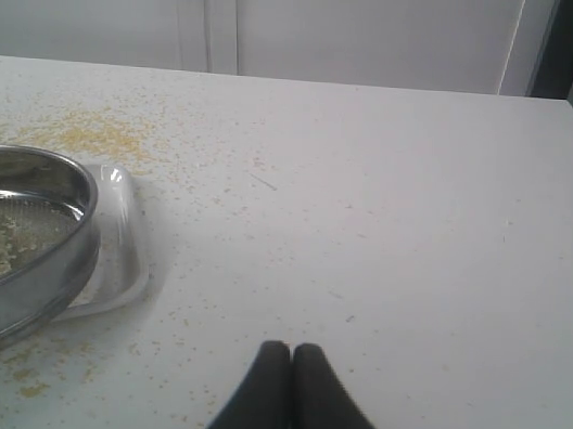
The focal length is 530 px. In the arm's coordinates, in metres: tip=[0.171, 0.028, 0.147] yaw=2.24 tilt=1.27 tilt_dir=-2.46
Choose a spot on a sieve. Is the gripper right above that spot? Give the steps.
Sieve: pixel (22, 232)
Going straight down, the gripper lands: below the image
Error right in the image ≈ -0.201 m
Error up in the image ≈ 0.246 m
Image right, in the arm's axes = (cos(yaw), sin(yaw)) = (cos(2.24), sin(2.24)) = (-0.620, 0.784)
Image up, in the arm's axes = (-sin(yaw), cos(yaw)) = (-0.784, -0.620)
Move = error right × image right + error up × image up = -0.201 × (-0.620, 0.784) + 0.246 × (-0.784, -0.620) = (-0.068, -0.310) m
New position = tip + move = (0.171, 0.028) + (-0.068, -0.310) = (0.103, -0.282) m
Length of the move = √((-0.068)² + (-0.310)²) = 0.317 m
Lined up (within 0.02 m)? 0.317 ≥ 0.02, so no
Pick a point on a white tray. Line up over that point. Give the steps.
White tray: pixel (117, 281)
Going straight down, the gripper lands: below the image
Error right in the image ≈ -0.123 m
Error up in the image ≈ 0.204 m
Image right, in the arm's axes = (cos(yaw), sin(yaw)) = (cos(2.24), sin(2.24)) = (-0.620, 0.784)
Image up, in the arm's axes = (-sin(yaw), cos(yaw)) = (-0.784, -0.620)
Move = error right × image right + error up × image up = -0.123 × (-0.620, 0.784) + 0.204 × (-0.784, -0.620) = (-0.084, -0.223) m
New position = tip + move = (0.171, 0.028) + (-0.084, -0.223) = (0.087, -0.195) m
Length of the move = √((-0.084)² + (-0.223)²) = 0.238 m
Lined up before moving (within 0.02 m)? 0.238 ≥ 0.02, so no
